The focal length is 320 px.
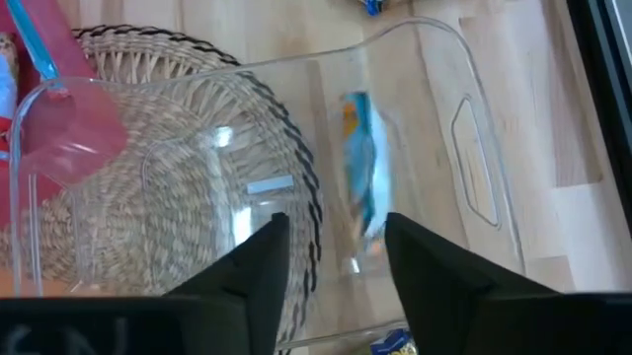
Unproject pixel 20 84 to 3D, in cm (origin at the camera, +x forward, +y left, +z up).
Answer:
(28.6, 26.3, 8.2)

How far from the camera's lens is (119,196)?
275 mm

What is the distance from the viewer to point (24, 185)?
0.266 metres

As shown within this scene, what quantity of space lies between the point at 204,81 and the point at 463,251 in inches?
10.53

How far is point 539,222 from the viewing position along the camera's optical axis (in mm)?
261

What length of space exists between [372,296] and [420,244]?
197 mm

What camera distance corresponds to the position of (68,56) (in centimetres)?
25.7

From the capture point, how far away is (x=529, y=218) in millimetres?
262

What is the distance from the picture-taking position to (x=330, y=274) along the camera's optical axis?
0.264 metres

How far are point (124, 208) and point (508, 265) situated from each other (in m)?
0.323

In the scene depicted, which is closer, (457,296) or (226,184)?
(457,296)

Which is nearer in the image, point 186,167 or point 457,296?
point 457,296

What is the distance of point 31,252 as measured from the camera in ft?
0.895

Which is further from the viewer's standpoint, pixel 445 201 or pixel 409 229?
pixel 445 201

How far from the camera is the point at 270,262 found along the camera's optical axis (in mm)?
73

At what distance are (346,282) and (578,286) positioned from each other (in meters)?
0.184

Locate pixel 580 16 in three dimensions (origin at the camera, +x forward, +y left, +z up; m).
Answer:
(0.276, -0.231, 0.138)
